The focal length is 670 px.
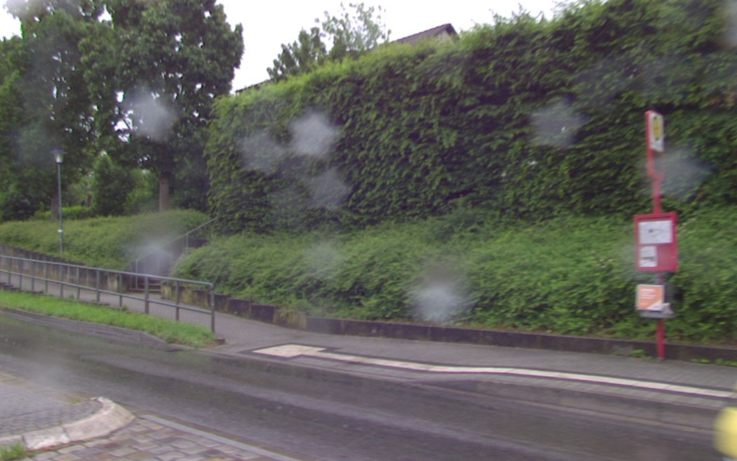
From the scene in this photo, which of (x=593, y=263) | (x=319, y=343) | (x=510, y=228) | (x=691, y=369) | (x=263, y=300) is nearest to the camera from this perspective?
(x=691, y=369)

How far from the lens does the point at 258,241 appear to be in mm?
17488

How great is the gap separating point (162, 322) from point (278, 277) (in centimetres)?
291

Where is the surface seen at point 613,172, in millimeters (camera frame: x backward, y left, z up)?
(-12101, -4281, 995)

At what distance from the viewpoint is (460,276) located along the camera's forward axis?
38.2 feet

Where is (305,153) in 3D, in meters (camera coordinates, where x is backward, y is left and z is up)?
(-16.90, 1.62, 1.89)

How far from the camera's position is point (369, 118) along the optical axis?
15.6 meters

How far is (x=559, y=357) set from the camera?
30.0ft

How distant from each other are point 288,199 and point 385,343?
278 inches

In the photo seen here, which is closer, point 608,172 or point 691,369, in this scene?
point 691,369

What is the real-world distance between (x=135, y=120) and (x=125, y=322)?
1492 cm

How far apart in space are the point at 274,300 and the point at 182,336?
3195mm

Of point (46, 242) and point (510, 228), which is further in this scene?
point (46, 242)

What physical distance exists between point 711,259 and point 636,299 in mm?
1093

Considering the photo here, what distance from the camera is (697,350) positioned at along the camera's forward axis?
29.6 ft

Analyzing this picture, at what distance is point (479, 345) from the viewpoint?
10786mm

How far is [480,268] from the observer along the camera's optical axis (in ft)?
37.9

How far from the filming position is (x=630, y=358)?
914cm

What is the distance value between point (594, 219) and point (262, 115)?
30.7 ft

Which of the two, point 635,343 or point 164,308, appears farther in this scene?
point 164,308

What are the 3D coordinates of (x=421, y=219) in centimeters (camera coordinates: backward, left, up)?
(-1389, -109, 22)

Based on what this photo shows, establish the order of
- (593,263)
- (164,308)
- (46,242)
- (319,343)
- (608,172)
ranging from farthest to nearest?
(46,242) → (164,308) → (608,172) → (319,343) → (593,263)

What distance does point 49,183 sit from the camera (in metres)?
30.3
